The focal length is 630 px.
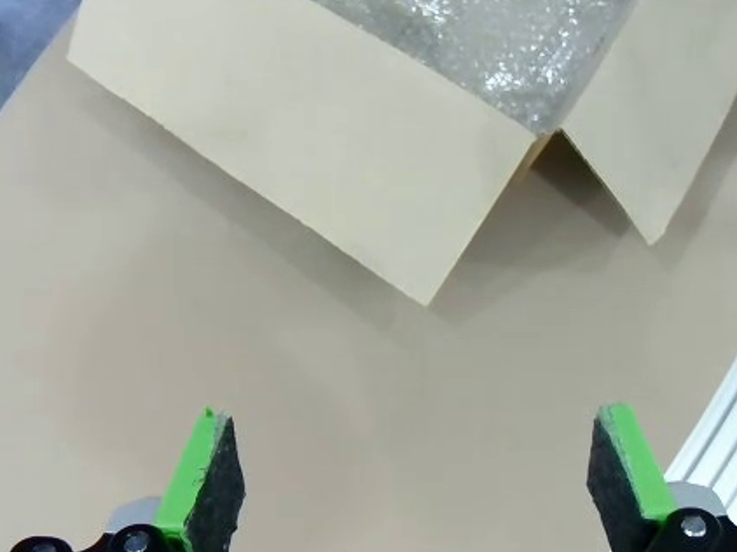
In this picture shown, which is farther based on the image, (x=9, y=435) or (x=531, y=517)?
(x=9, y=435)

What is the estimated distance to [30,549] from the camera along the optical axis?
89 mm

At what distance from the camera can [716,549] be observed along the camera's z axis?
0.289ft

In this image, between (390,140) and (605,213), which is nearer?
(390,140)

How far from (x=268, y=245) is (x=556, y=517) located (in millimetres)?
280

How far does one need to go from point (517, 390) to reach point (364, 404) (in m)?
0.105

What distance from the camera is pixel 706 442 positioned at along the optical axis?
0.536 metres

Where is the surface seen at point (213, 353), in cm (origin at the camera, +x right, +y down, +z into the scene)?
(-10.9, 5.5, 43.7)

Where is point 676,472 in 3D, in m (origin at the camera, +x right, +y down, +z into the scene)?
(0.290, 0.189, 0.532)

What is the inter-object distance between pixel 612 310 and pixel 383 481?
19.9cm

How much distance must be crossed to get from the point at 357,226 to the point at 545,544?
0.842 feet

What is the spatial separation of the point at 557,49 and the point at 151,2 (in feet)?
0.958

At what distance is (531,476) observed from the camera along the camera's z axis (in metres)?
0.413

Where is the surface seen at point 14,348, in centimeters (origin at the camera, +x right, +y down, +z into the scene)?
(-28.1, 6.0, 44.8)

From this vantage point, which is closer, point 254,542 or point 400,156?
point 400,156

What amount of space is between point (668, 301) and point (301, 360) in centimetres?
26.4

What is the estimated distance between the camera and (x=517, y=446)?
1.366 ft

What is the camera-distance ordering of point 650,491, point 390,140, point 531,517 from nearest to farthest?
point 650,491 → point 390,140 → point 531,517

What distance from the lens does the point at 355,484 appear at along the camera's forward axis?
421 mm

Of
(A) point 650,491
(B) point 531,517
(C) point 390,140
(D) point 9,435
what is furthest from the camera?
(D) point 9,435

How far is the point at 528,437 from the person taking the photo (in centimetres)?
41.6

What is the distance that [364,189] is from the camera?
1.268 feet

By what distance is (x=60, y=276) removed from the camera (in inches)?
17.78
